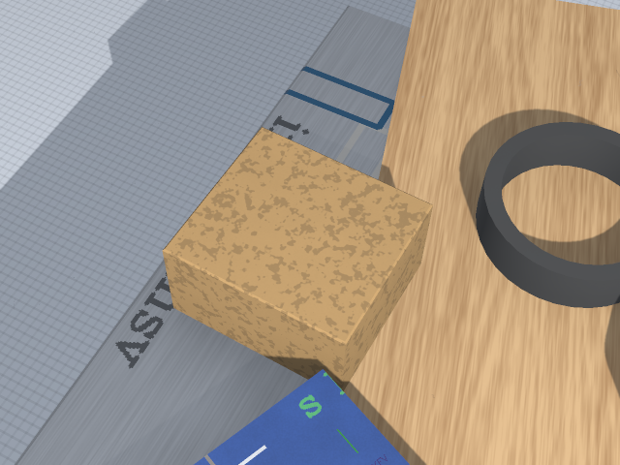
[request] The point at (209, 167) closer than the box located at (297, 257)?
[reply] nope
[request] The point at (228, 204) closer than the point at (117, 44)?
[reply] yep
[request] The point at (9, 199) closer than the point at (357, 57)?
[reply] nope
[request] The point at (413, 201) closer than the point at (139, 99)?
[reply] yep
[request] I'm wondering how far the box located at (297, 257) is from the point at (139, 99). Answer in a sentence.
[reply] My estimate is 103.9 cm.
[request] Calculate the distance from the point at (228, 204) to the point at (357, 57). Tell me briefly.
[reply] Best guess: 16.1 cm.
